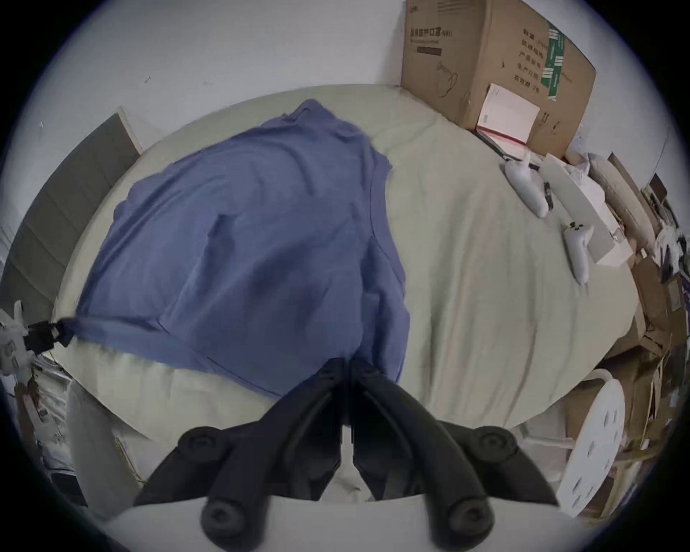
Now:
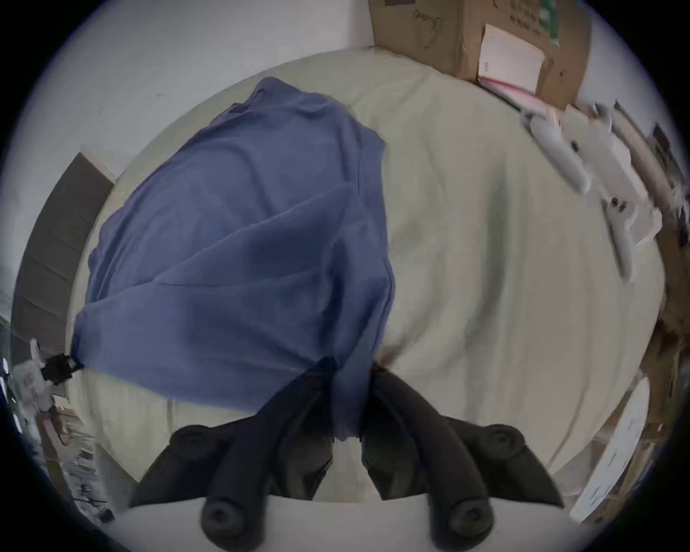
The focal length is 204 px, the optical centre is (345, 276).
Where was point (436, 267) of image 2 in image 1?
[411, 234]
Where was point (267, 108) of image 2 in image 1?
[311, 125]
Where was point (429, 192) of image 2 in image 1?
[413, 196]
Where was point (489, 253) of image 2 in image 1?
[447, 233]
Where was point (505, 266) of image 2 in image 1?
[457, 241]
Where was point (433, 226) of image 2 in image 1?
[412, 214]
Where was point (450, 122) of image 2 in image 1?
[439, 157]
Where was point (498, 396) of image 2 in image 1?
[452, 317]
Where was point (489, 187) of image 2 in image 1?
[455, 199]
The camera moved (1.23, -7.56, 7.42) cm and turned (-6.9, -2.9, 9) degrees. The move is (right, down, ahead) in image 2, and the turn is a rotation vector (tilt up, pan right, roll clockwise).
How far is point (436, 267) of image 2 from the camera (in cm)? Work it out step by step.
In image 1: (411, 234)
Lens distortion: small
With the camera's turn undone = (411, 234) rotated by (6.9, 2.9, -9) degrees = (415, 195)
Disparity in y = 195 - 267 = -72 px
Pixels from centre = 195 - 276 = -81 px
Depth = (focal length × move down - pixels from centre × move ahead) / disparity = (204 × (-7.56) - (-81) × 7.42) / (-72) = (-1542.24 - (-601.02)) / (-72) = -941.22 / (-72) = 13.1 cm
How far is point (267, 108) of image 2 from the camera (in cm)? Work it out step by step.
In image 1: (311, 125)
Lens distortion: too large to triangulate
Estimated depth ≈ 20.6 cm
